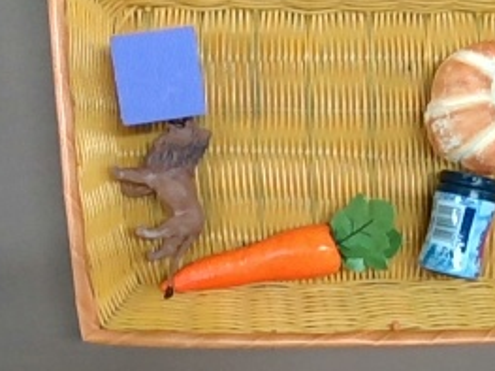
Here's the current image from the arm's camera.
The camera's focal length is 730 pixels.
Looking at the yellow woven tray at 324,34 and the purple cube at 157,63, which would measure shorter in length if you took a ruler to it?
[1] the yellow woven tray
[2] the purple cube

2

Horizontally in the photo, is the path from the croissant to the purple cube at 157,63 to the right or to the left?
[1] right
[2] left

2

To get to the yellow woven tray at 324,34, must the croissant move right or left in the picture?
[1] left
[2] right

1

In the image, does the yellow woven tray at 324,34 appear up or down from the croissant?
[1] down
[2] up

2

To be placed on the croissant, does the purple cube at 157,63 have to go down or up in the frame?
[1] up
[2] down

2

